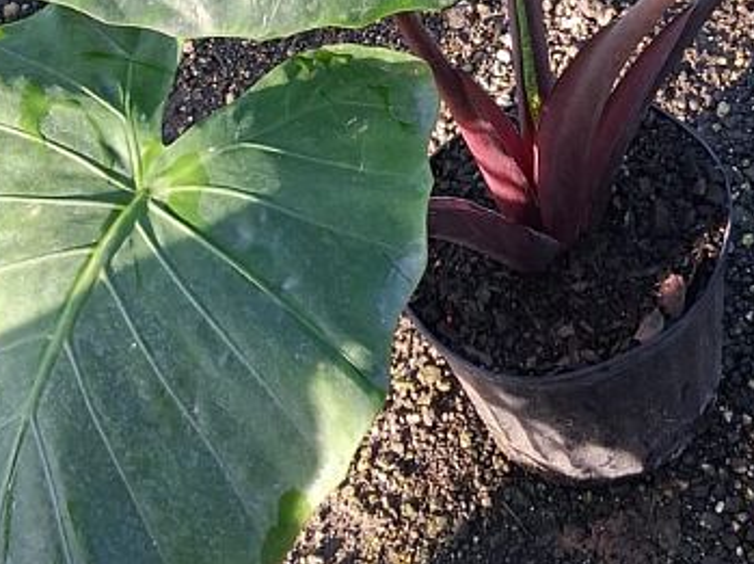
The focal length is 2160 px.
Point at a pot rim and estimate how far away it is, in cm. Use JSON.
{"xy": [627, 351], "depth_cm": 177.9}
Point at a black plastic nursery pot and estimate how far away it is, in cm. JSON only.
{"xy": [612, 390], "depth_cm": 179.1}
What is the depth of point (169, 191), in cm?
151.7
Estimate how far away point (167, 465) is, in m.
1.43
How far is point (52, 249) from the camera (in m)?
1.50
